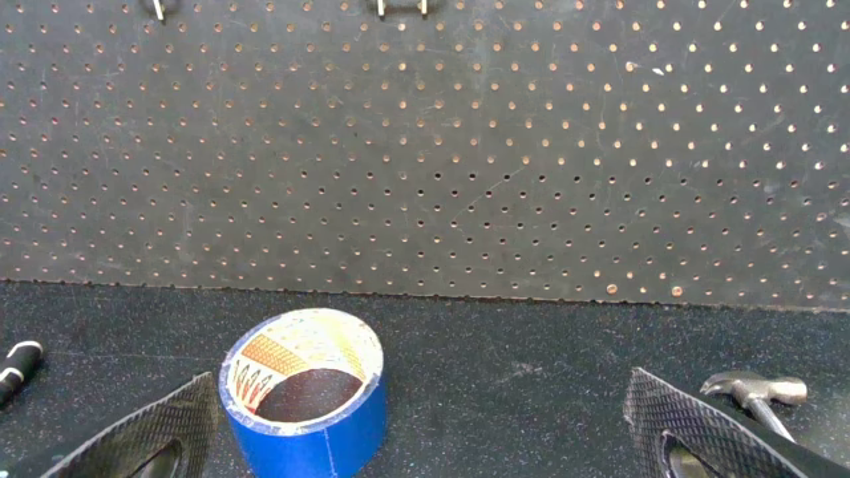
Does the hammer at (753, 391) come before or after the image centre in a right-to-left scan? Answer in JSON. Answer: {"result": "before"}
After rotating the frame by 180°, which direction from the blue tape at (323, 452), right or left, would you look to find the hammer at (753, 391)? Answer in JSON. Answer: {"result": "left"}
